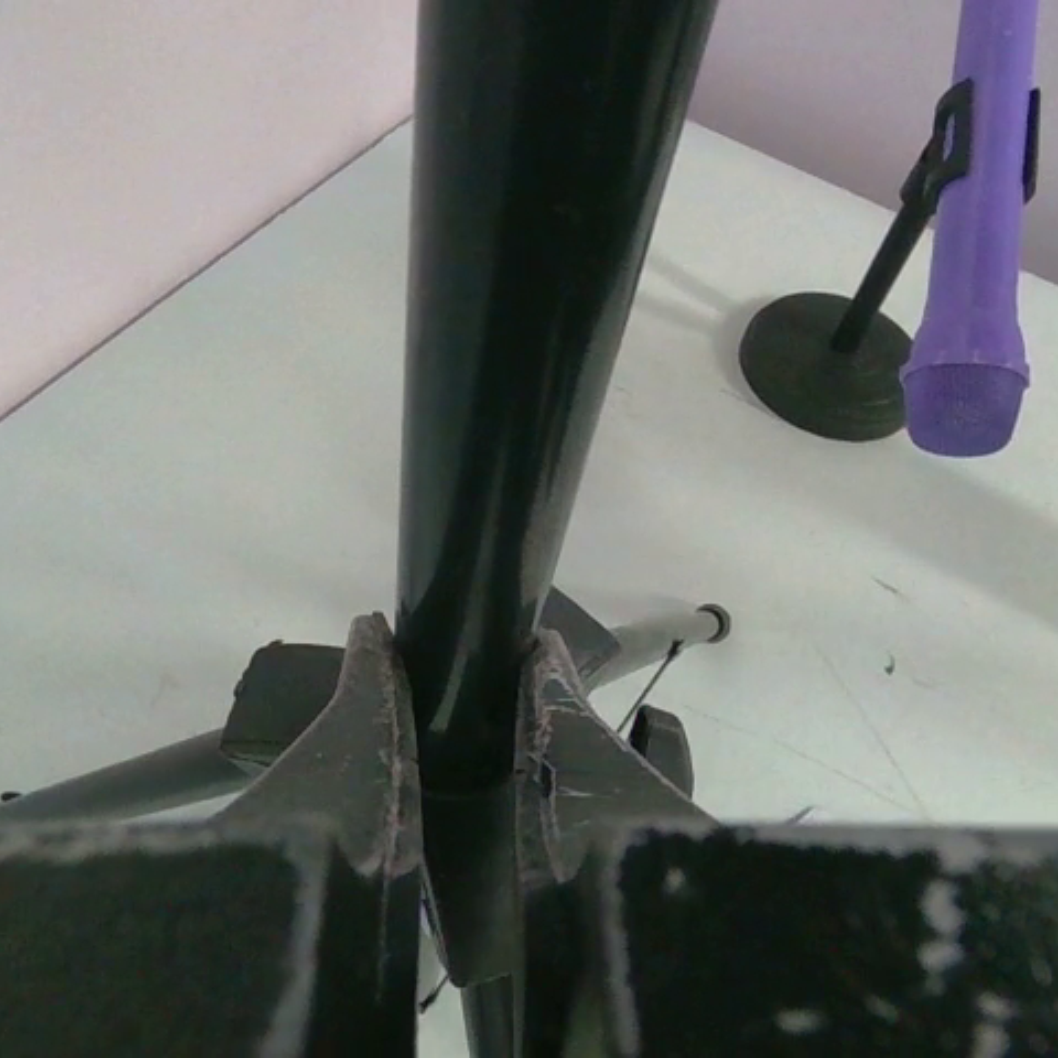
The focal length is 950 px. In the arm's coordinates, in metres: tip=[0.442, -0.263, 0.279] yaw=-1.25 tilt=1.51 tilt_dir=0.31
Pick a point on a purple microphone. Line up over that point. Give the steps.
Purple microphone: pixel (966, 369)
Where the gripper would land: (432, 981)
Gap right in the picture ≈ 0.206 m
Gap up in the picture ≈ 0.204 m
Picture right, in the arm's axes = (cos(yaw), sin(yaw)) = (cos(-1.25), sin(-1.25)) = (0.315, -0.949)
Picture up, in the arm's axes = (-sin(yaw), cos(yaw)) = (0.949, 0.315)
Move = gap right × picture right + gap up × picture up = 0.206 × (0.315, -0.949) + 0.204 × (0.949, 0.315) = (0.258, -0.131) m
Target = tip + move = (0.442, -0.263) + (0.258, -0.131) = (0.700, -0.394) m
Distance to move = √(0.258² + (-0.131)²) = 0.289 m
Lined up before the move (within 0.02 m)? 0.289 ≥ 0.02, so no
